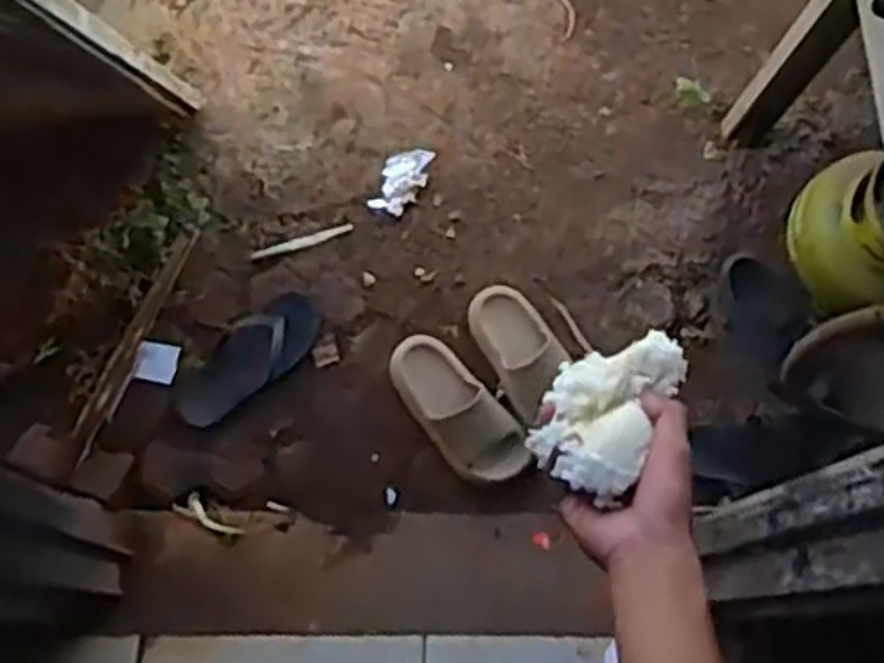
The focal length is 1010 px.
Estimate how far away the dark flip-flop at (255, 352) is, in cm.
159.2
